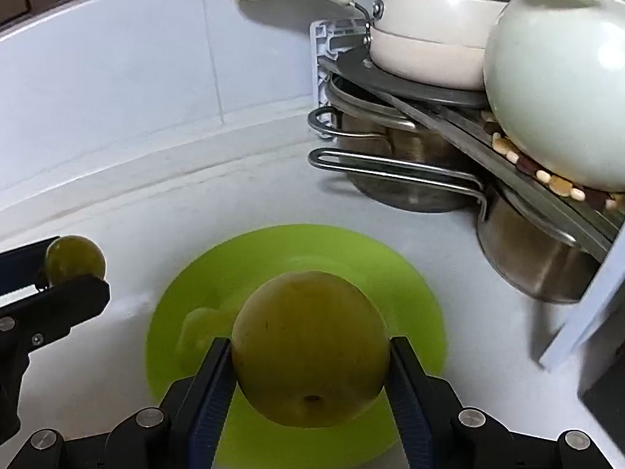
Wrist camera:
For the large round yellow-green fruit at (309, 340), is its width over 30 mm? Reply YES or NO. YES.
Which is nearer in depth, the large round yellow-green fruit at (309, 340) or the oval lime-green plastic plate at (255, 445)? large round yellow-green fruit
